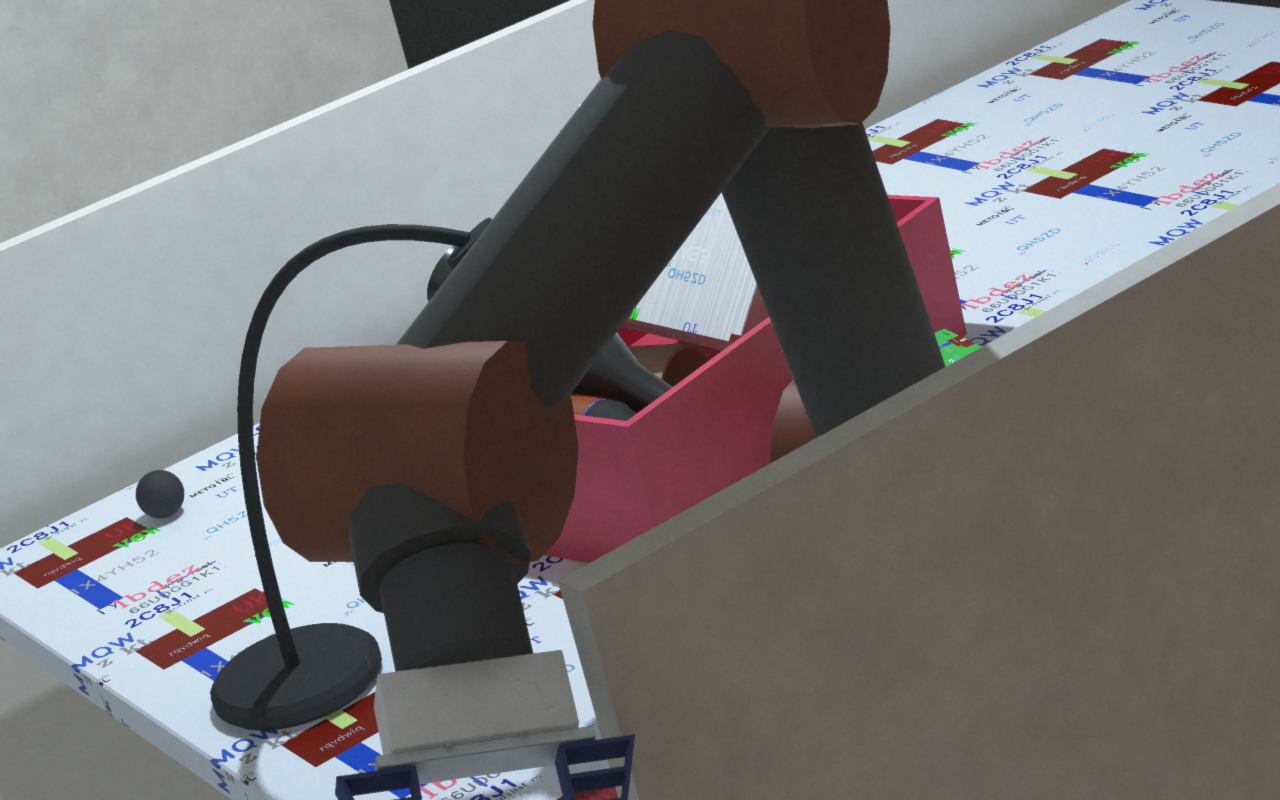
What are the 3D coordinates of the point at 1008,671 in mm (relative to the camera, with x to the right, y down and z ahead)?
(191, 141, 1394)

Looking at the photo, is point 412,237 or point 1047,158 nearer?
point 412,237

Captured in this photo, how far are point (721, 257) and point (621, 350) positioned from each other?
131 millimetres

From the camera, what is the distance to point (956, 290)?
7.062ft

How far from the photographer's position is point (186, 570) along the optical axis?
6.913 ft

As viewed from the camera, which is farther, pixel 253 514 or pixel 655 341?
pixel 655 341

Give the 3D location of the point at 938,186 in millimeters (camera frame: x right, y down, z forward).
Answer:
(276, -198, 2489)

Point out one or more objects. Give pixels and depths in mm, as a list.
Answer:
- ball [160, 494]: 2186 mm

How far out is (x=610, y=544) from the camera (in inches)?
76.03

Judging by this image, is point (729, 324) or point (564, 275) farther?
point (729, 324)

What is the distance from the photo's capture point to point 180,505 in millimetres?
2203

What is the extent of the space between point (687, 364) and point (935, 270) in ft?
0.689

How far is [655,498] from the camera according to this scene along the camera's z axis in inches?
74.41

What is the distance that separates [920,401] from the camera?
52.02 inches

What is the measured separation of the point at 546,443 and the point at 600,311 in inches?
2.74

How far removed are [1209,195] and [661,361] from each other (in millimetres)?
543

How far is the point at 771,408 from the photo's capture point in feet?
6.503

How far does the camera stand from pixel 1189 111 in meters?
2.514
